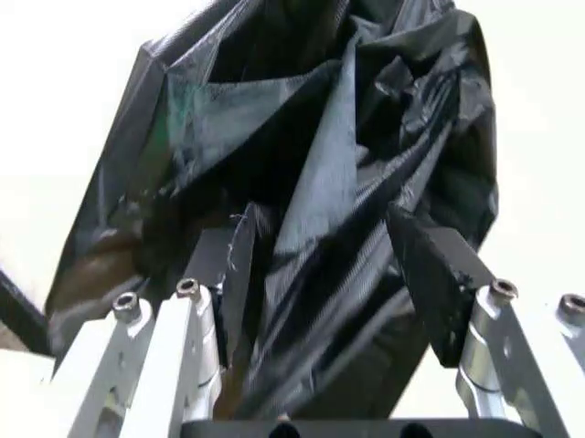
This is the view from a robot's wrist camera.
Looking through the camera, the spot at pixel x=577, y=194 is about 264 mm away.
Looking through the camera, the spot at pixel x=32, y=320 is about 461 mm away.
Looking through the camera, the spot at pixel x=571, y=39 is about 257 mm away.
Looking through the camera, the spot at pixel x=36, y=180 is about 443 mm away.
Looking through the camera, the spot at pixel x=15, y=184 is about 455 mm away.
Looking through the camera, the spot at pixel x=502, y=62 is about 272 mm away.
The spot at pixel x=35, y=127 appears at a camera distance of 436 mm.
